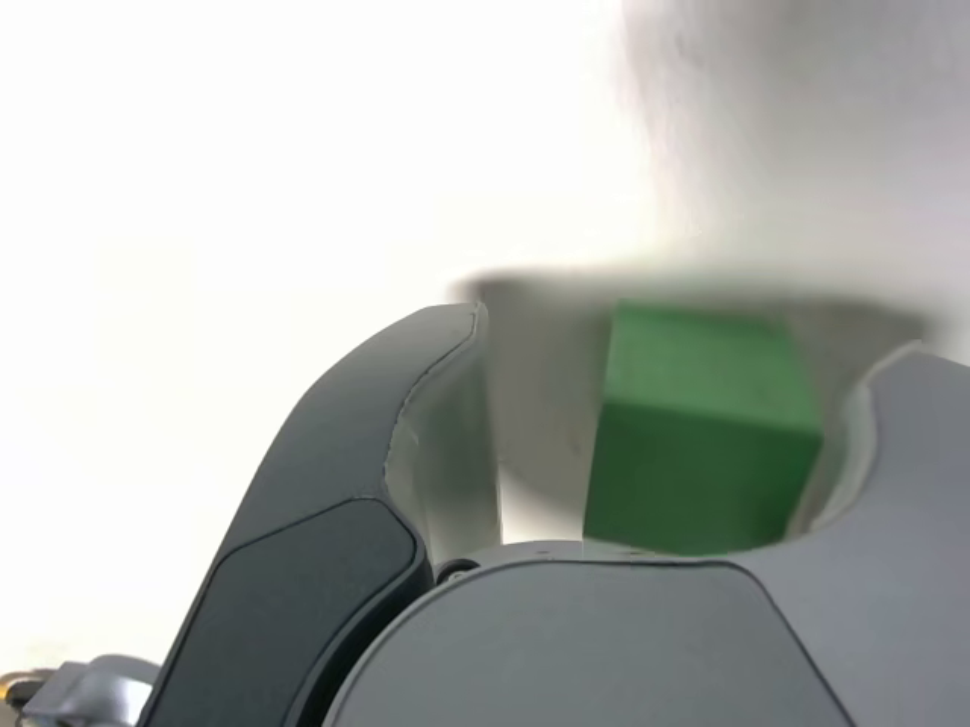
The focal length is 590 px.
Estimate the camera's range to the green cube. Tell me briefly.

The depth at the green cube is 10.8 cm.

